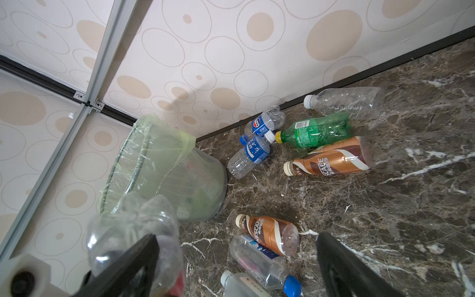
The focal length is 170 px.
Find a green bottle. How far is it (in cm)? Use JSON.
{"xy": [314, 132], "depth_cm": 35.3}
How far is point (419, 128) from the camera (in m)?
0.285
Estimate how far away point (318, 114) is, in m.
0.423
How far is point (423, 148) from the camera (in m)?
0.273
